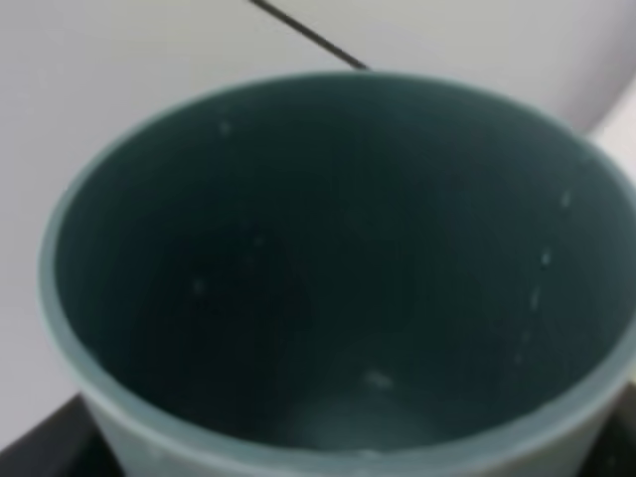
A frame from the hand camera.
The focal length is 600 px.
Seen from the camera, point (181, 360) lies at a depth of 13.6 cm.
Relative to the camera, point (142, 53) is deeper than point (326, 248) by 21.3 cm.
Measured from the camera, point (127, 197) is 10.8 cm away.
